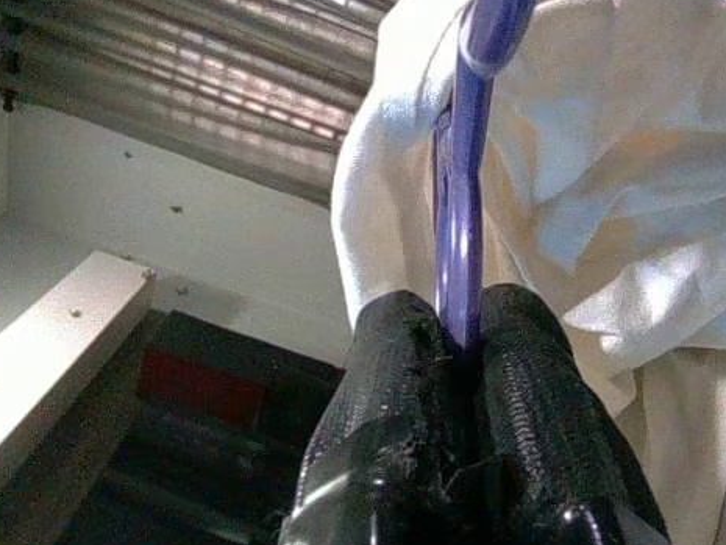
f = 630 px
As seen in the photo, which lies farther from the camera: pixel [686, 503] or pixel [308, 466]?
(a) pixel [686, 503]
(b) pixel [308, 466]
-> a
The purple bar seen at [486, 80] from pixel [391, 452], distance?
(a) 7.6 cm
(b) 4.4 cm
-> b
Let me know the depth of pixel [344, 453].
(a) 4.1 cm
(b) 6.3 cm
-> b
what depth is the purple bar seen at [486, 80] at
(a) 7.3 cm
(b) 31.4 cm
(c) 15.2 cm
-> a
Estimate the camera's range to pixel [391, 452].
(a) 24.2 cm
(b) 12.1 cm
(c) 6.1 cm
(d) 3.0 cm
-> c
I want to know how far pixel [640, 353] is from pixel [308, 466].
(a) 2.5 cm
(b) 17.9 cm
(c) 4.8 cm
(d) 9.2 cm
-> b
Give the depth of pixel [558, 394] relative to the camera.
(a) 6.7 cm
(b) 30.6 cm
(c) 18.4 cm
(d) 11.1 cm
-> a
